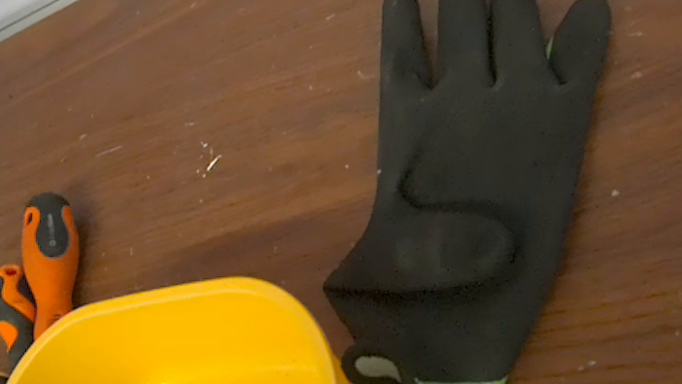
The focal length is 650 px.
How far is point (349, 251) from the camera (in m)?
0.31
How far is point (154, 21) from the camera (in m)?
0.49
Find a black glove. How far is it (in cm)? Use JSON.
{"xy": [436, 290], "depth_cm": 26.3}
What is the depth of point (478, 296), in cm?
25.6
